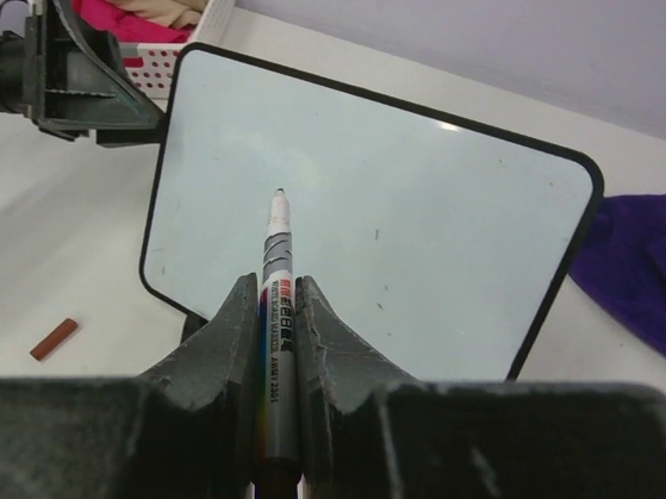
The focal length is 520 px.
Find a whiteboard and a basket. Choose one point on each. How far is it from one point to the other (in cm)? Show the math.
Whiteboard: at (442, 205), depth: about 30.7 cm
Basket: at (150, 58), depth: about 60.3 cm
Offset across the image: about 31.2 cm
Depth offset = 60.3 - 30.7 = 29.6 cm
Total distance = sqrt(offset across the image^2 + depth offset^2) = sqrt(31.2^2 + 29.6^2) = 43.0 cm
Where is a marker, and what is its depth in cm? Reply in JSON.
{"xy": [277, 463], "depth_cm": 9.1}
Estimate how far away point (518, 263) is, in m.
0.291
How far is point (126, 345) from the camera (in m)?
0.431
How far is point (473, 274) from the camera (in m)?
0.305
